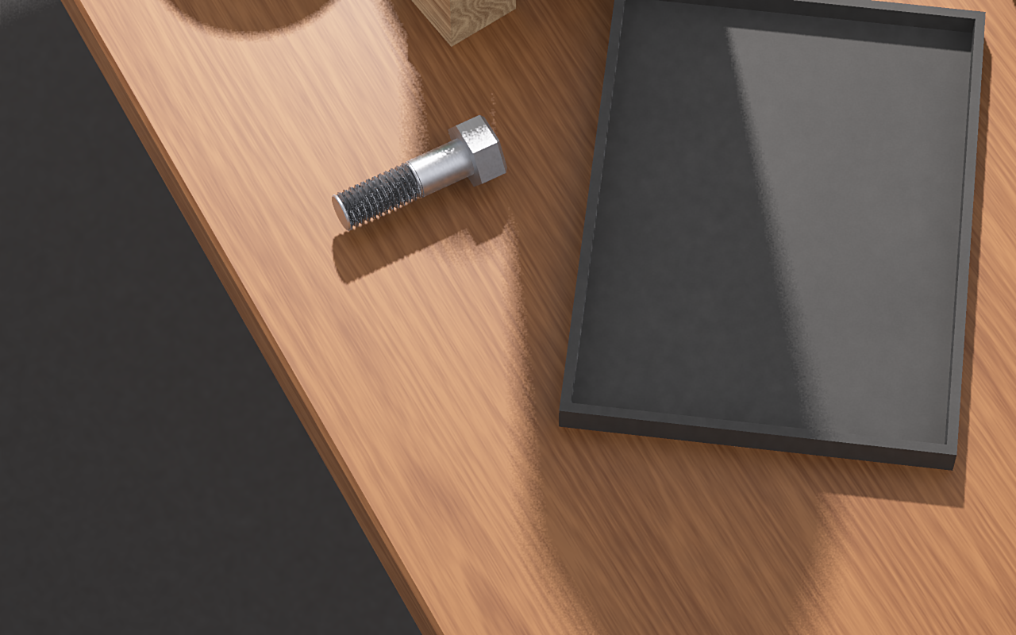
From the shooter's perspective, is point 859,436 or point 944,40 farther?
point 944,40

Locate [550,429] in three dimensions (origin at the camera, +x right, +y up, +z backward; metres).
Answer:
(0.016, -0.042, -1.219)

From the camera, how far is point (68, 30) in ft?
7.342

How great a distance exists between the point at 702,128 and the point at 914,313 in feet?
0.381

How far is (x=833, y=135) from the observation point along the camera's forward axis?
4.200 feet

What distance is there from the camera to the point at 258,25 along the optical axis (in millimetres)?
1311

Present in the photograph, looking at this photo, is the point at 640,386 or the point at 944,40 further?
the point at 944,40

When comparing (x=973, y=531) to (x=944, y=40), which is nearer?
(x=973, y=531)

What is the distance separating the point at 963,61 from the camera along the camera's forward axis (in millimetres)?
1298

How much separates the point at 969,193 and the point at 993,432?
9.9cm

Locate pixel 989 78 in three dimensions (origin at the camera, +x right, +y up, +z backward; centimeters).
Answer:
(19.5, 9.6, -129.7)

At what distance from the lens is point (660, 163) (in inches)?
50.16

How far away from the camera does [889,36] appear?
4.277 feet

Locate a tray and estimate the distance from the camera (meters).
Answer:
(780,228), 1.259 meters

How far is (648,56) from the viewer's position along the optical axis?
4.262ft

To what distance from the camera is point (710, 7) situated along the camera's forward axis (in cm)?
131.1

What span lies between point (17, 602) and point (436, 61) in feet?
2.703

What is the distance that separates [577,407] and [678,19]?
7.46 inches
